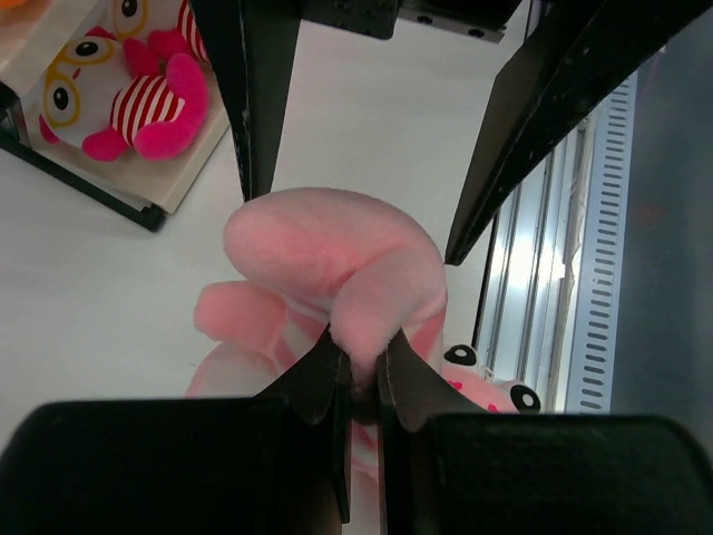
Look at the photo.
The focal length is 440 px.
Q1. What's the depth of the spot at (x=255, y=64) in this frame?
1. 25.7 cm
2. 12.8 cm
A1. 2. 12.8 cm

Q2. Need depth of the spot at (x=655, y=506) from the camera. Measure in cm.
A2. 2.9 cm.

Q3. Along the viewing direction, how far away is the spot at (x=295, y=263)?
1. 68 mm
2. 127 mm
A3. 2. 127 mm

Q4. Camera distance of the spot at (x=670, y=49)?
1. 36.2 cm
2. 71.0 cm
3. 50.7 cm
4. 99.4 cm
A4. 3. 50.7 cm

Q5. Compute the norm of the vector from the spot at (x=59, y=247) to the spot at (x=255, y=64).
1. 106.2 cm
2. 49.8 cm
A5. 2. 49.8 cm

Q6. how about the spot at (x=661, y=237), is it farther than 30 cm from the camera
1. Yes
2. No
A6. 1. Yes

